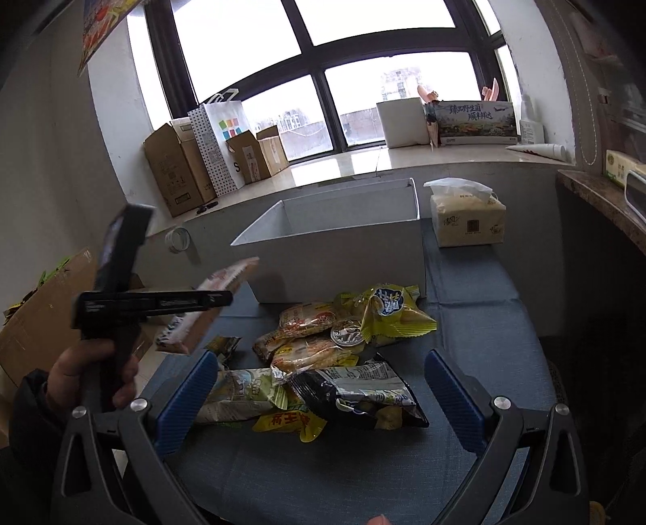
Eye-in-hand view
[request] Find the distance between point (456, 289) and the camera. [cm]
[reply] 32.1 cm, roughly.
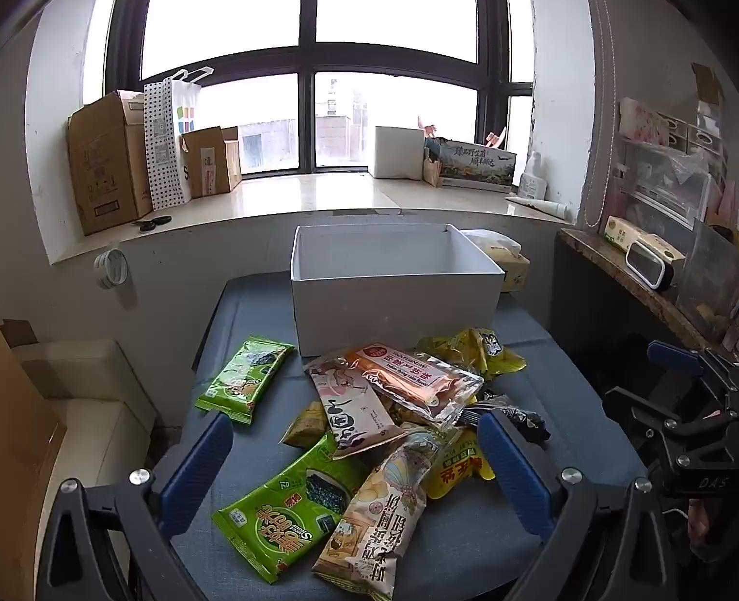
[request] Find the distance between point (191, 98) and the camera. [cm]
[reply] 67.3 cm, roughly.
